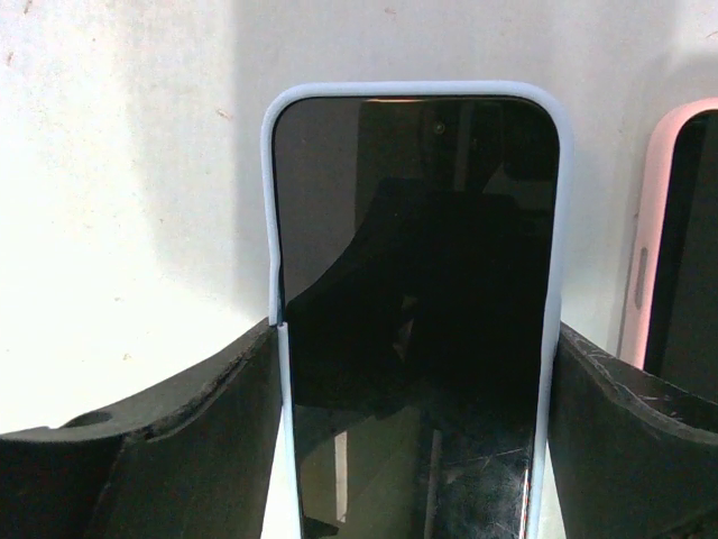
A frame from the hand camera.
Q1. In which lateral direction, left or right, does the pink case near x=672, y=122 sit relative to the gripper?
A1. right

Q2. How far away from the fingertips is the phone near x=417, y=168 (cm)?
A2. roughly 5.0cm

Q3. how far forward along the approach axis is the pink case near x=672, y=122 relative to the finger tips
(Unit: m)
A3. roughly 0.039m

